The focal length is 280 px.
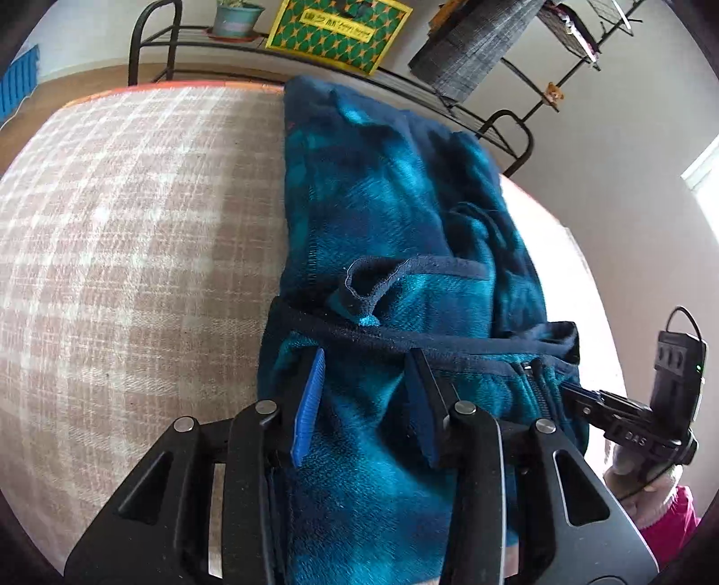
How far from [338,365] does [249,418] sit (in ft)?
0.17

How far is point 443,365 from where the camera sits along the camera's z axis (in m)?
0.13

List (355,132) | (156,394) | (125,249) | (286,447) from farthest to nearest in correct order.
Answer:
(355,132)
(125,249)
(156,394)
(286,447)

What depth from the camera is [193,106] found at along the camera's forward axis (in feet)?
0.70

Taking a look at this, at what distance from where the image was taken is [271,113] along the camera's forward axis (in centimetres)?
25.1

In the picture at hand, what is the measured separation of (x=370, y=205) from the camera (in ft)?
0.53

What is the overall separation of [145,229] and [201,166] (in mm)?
73

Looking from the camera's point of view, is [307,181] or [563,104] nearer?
[307,181]

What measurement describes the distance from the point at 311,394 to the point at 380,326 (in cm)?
5.6

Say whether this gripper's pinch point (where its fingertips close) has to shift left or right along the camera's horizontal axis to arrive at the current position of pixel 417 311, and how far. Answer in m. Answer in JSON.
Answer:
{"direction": "right", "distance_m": 0.031}

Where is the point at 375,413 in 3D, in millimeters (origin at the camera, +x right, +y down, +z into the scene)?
(6, 54, 108)

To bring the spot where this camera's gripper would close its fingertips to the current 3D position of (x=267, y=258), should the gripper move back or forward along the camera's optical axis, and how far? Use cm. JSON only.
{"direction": "forward", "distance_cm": 4.2}

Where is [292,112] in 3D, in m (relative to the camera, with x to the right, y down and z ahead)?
(-0.062, -0.158, 0.212)

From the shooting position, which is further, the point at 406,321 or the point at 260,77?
the point at 260,77

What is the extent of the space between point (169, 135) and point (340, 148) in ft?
0.56

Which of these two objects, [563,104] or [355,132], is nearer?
[355,132]

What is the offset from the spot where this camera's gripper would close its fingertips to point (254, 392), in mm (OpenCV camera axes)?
(-56, 21, 1)

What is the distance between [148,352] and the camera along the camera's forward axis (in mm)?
116

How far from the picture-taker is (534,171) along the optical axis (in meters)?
1.23

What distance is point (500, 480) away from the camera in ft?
0.15

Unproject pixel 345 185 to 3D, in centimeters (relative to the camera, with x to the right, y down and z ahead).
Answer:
(-0.9, -6.1, 16.3)

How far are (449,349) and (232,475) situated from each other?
113 mm

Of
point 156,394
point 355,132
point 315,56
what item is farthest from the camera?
point 315,56

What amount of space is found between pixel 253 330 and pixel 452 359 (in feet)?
0.36

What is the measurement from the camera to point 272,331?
0.12 meters

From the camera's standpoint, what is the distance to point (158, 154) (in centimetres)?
17.2

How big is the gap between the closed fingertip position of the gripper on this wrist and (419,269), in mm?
56
